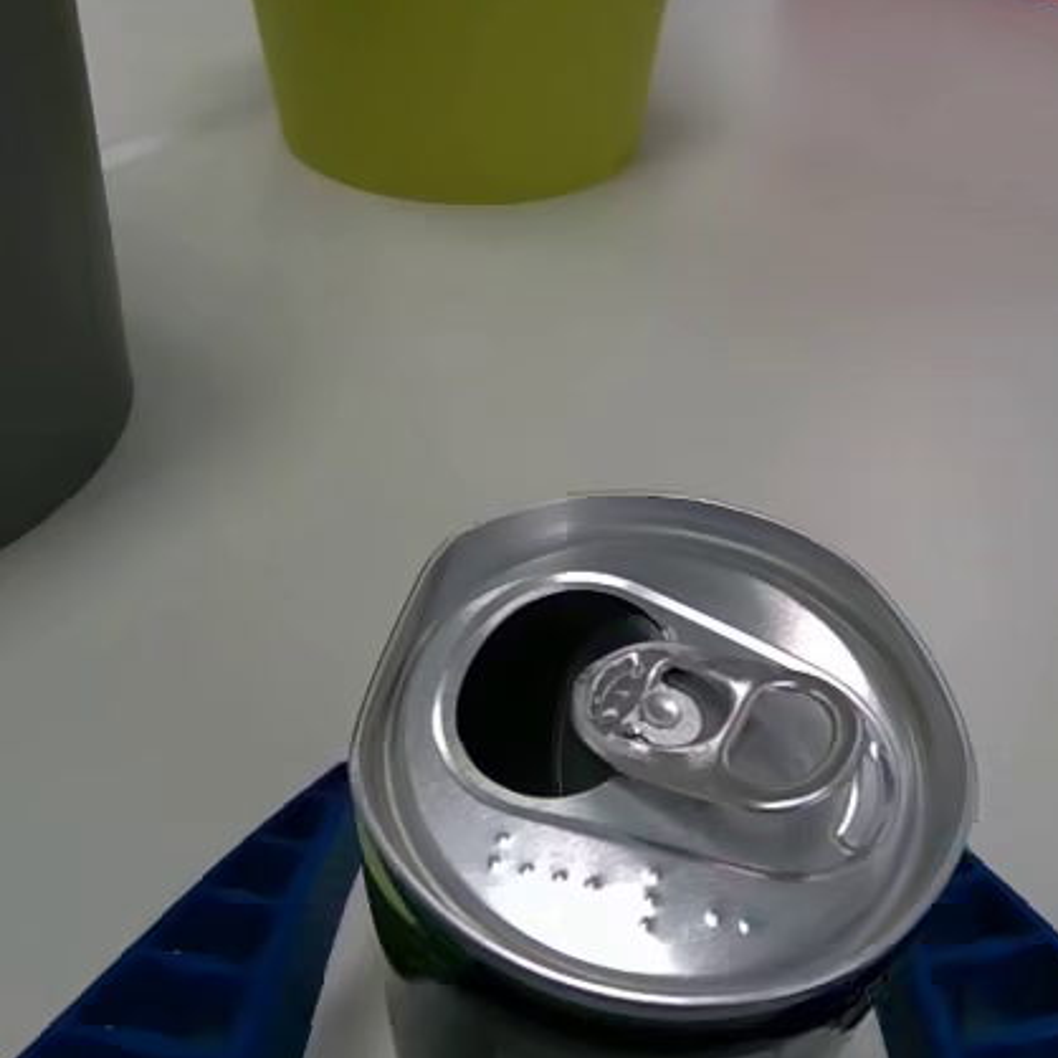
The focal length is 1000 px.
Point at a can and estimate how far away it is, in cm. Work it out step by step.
Pixel: (626, 844)
Edge pixels: (356, 734), (846, 1035)
Apparent size = sqrt((846 - 356)^2 + (1035 - 734)^2) = 575 px
Physical size ≈ 4.6 cm
Depth = focal length * physical size / apparent size = 1000 * 4.6 / 575 = 8.0 cm
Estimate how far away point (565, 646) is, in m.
0.10
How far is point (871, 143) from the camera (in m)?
0.47
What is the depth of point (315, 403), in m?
0.28
